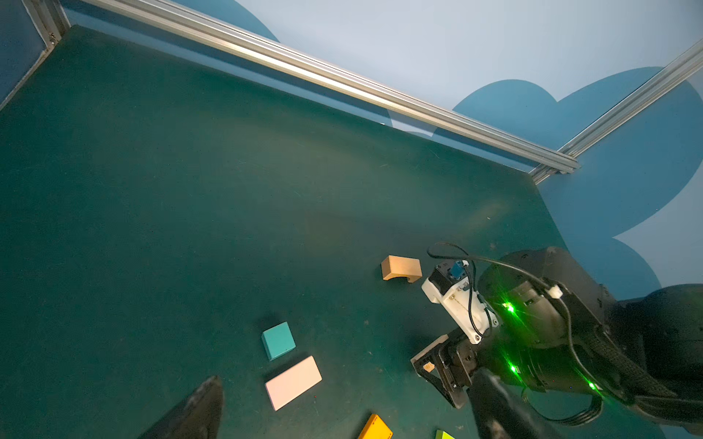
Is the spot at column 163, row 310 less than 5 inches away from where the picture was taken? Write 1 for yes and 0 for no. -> 0
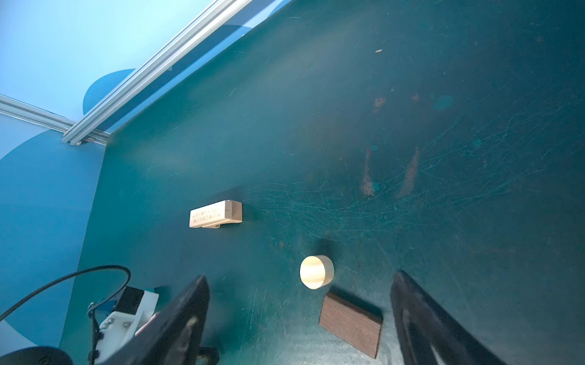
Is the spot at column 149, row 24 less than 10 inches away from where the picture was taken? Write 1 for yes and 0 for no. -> 0
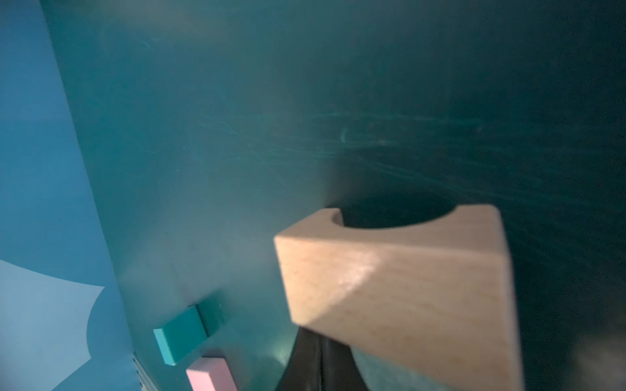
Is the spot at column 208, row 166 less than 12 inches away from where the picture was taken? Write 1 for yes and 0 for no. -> 1
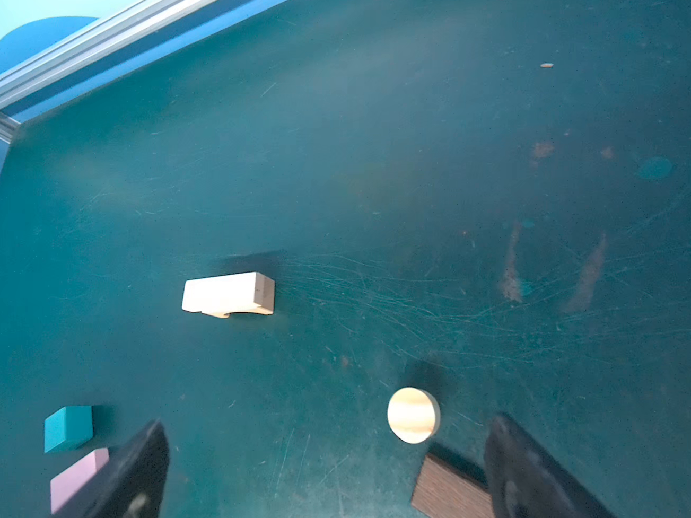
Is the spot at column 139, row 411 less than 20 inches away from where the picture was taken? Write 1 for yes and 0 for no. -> 1
